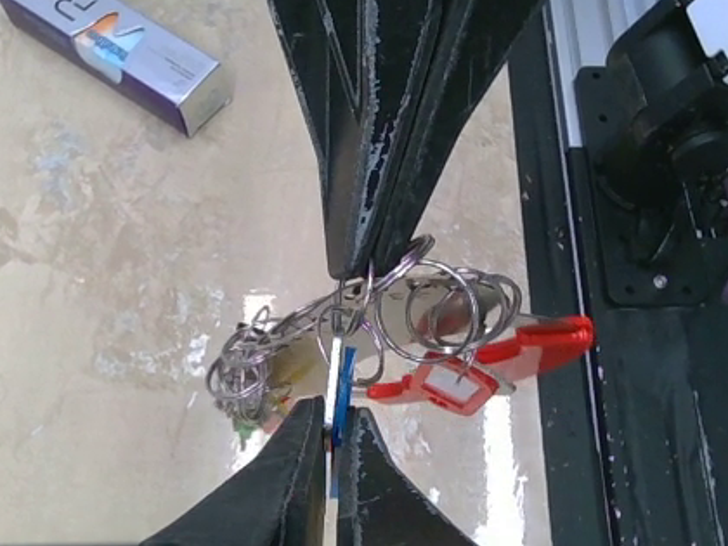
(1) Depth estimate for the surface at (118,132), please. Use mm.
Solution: 517 millimeters.
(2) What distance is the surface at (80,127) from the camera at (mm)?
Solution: 519 millimeters.
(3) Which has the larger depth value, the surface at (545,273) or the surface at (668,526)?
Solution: The surface at (545,273).
